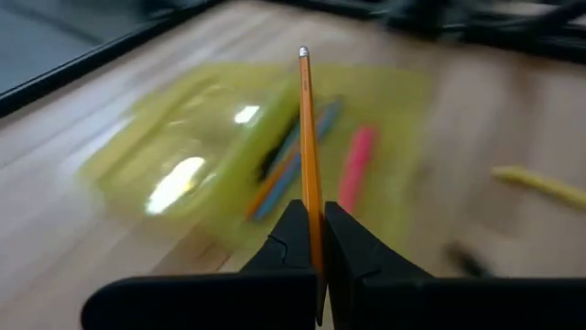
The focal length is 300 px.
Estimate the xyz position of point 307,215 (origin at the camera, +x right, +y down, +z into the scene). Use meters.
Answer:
(0.004, 0.015, 0.092)

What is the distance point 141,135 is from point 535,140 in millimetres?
404

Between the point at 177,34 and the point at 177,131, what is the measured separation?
10.23 inches

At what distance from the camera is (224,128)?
324mm

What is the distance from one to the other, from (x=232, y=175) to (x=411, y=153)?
171mm

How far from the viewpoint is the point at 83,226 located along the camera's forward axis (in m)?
0.25

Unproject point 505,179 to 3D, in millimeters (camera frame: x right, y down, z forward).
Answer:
(184, 10, 256)

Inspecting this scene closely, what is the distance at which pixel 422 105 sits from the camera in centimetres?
32.9

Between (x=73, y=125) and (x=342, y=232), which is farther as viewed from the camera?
(x=73, y=125)

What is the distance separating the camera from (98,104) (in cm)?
37.4

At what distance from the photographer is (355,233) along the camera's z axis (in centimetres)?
8.0

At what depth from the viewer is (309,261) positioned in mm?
65

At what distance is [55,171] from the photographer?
11.73 inches

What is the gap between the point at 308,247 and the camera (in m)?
0.07

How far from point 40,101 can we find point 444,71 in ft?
1.72

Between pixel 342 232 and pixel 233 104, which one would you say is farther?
pixel 233 104

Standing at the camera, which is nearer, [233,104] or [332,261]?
[332,261]

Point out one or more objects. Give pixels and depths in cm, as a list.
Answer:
- orange pencil [309,137]: 12.9 cm
- shaft [313,220]: 9.1 cm
